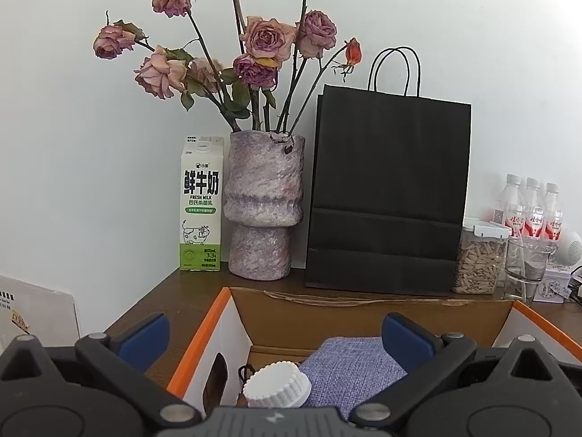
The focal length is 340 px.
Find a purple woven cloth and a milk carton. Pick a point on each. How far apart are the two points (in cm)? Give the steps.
Purple woven cloth: at (351, 363), depth ≈ 21.1 cm
Milk carton: at (201, 207), depth ≈ 55.2 cm
Difference in the image plane ≈ 22.1 cm
Depth difference = 55.2 − 21.1 = 34.1 cm
Total distance = √(difference in the image plane² + depth difference²) = √(22.1² + 34.1²) = 40.6 cm
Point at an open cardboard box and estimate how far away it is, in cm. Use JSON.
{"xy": [369, 319], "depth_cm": 31.9}
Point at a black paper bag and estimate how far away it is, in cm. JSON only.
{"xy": [389, 193], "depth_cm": 50.2}
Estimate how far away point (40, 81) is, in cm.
63.3
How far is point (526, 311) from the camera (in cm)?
28.1
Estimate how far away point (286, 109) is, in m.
0.479
